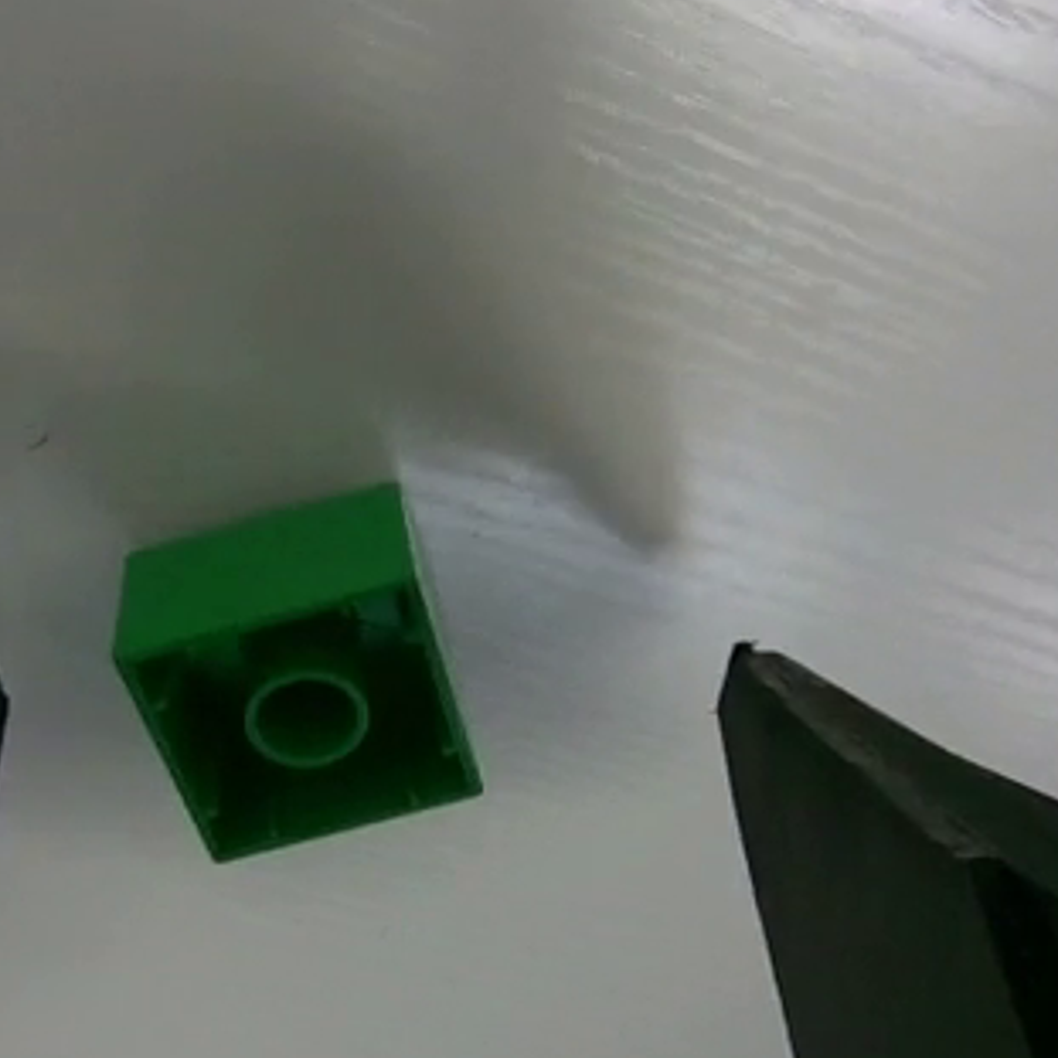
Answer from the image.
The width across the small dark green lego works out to 3.1cm.
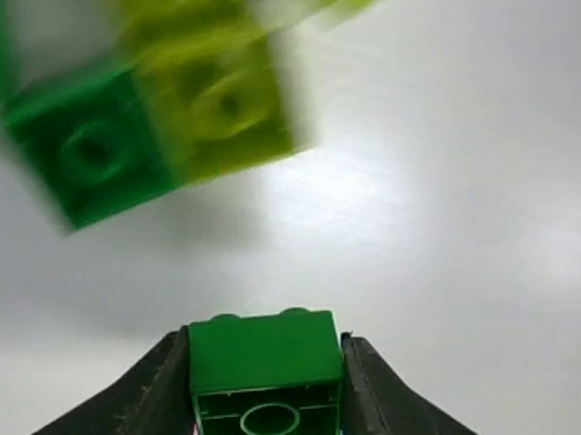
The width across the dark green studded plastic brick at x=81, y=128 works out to 2.9cm.
